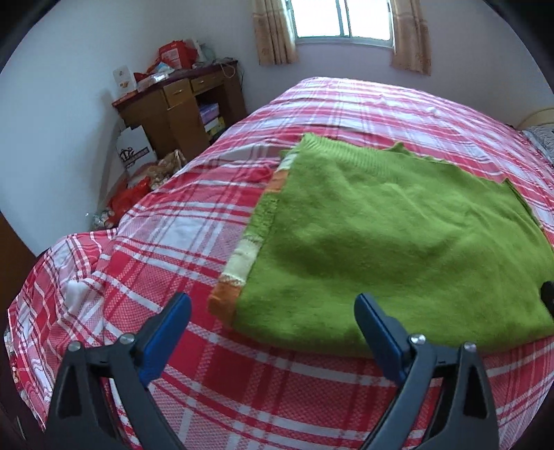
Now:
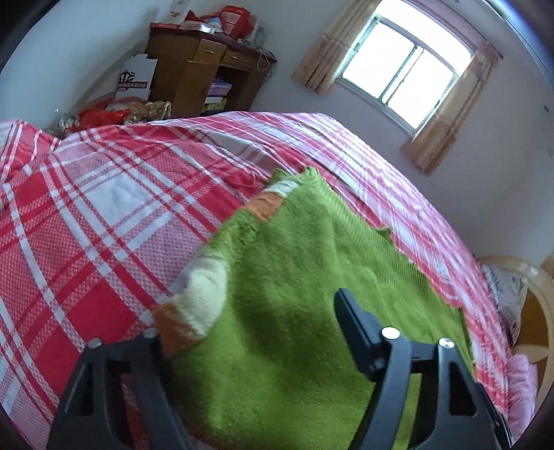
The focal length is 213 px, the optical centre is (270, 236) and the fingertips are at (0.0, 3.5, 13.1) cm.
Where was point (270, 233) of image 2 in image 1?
[286, 196]
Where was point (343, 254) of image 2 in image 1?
[358, 182]
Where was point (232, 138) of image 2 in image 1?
[239, 149]
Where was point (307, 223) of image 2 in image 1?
[313, 176]
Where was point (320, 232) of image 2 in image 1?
[325, 177]
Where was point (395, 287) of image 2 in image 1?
[422, 186]
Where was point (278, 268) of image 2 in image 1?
[301, 216]
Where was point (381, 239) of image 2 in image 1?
[394, 154]
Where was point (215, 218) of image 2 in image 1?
[253, 208]
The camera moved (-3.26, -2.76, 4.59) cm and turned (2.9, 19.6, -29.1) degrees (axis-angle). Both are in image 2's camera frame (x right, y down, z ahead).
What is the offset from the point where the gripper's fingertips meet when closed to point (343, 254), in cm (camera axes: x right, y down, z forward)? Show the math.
Match in image 1: (358, 182)
Lens distortion: too large to triangulate
Estimated depth ≈ 18.3 cm
Right of the camera ≈ 6.6 cm
Down from the camera ≈ 1.6 cm
From the fingertips = (right, down, depth) - fingertips = (6.6, 1.6, 18.3) - (0.0, 3.5, 13.1) = (6.6, -1.9, 5.2) cm
Between the fingers? no
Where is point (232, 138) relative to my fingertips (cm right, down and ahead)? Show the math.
Match in image 1: (239, 149)
Lens distortion: too large to triangulate
Estimated depth ≈ 23.8 cm
Right of the camera ≈ -4.6 cm
Down from the camera ≈ -11.9 cm
From the fingertips = (right, down, depth) - fingertips = (-4.6, -11.9, 23.8) - (0.0, 3.5, 13.1) = (-4.6, -15.4, 10.7) cm
Between the fingers? no
